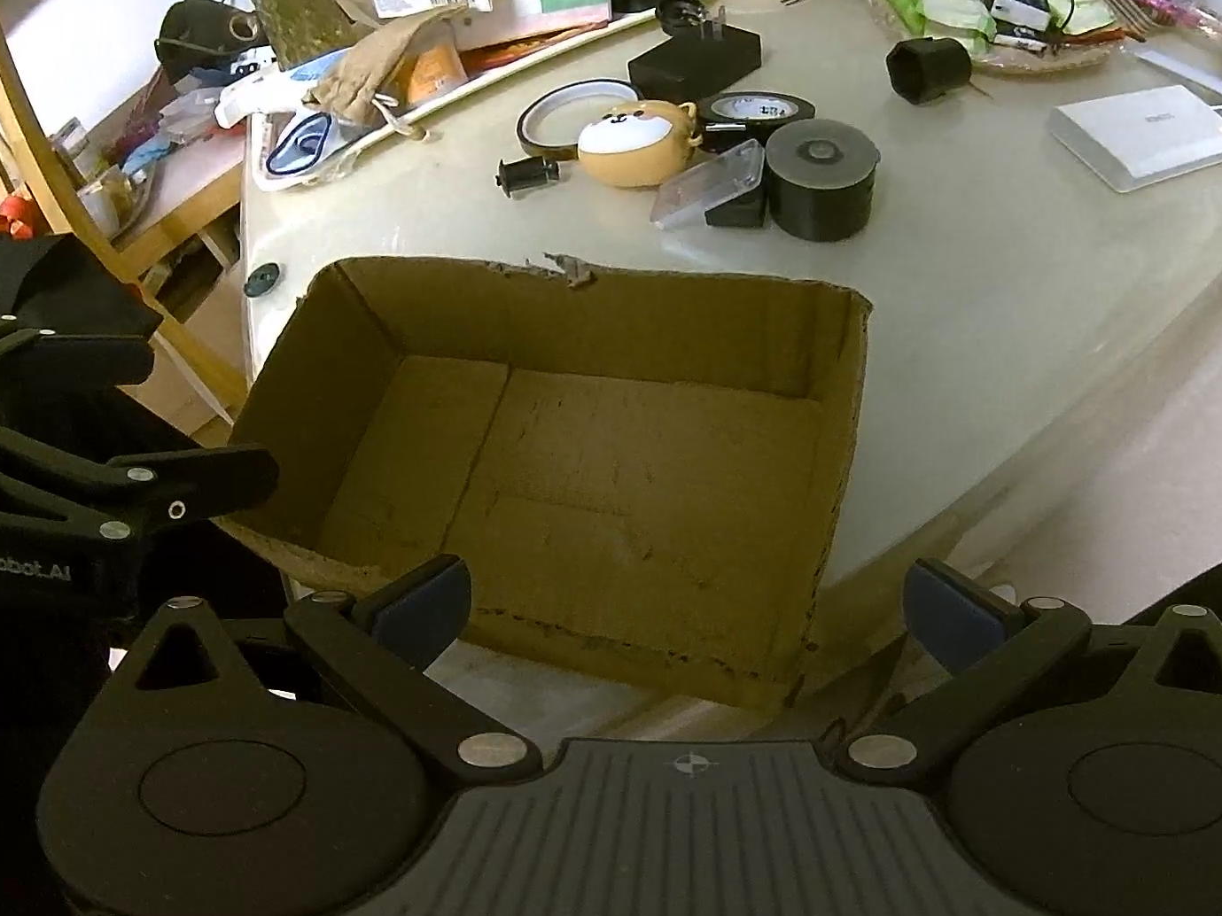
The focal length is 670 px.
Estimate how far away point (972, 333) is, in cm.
30.5
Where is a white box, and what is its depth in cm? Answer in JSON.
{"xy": [1148, 135], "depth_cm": 34.2}
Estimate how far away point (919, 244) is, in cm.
33.8
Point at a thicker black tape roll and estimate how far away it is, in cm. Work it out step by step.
Pixel: (819, 164)
Endpoints: (766, 180), (874, 180)
Apparent size = 874 - 766 = 108 px
Physical size ≈ 5.5 cm
Distance from the camera = focal length · physical size / apparent size = 670 · 5.5 / 108 = 34.1 cm
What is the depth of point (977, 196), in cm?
35.4
